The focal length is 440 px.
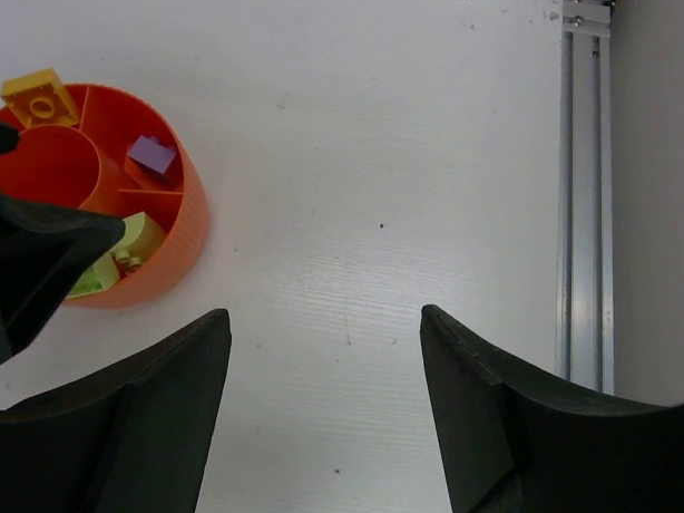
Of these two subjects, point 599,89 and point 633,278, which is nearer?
point 633,278

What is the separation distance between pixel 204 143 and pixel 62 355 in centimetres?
21.1

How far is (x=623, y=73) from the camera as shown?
1.511 feet

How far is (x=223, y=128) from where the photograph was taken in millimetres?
399

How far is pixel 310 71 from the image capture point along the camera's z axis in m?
0.42

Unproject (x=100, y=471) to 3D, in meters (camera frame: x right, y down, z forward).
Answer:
(-0.039, 0.034, 0.069)

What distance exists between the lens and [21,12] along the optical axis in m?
0.41

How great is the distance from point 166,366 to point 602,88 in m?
0.52

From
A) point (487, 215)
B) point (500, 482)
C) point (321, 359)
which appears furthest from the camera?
point (487, 215)

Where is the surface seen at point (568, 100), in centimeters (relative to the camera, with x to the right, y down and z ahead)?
(23.0, -15.8, 44.5)

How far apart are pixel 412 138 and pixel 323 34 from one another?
137mm

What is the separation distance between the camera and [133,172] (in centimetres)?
34.9

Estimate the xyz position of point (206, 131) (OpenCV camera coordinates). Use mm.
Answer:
(-122, -113, 397)

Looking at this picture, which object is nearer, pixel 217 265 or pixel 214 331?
pixel 214 331

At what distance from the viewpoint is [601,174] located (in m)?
0.43

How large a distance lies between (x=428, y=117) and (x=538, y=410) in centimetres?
39.0

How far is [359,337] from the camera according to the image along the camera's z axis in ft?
1.21

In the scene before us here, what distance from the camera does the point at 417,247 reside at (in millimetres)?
388

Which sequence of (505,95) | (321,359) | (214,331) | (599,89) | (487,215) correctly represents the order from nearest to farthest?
(214,331) → (321,359) → (487,215) → (505,95) → (599,89)

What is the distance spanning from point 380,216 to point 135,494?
1.079ft

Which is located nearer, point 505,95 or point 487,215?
point 487,215

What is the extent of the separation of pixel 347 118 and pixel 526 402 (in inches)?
14.74

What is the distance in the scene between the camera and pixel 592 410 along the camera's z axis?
0.202ft
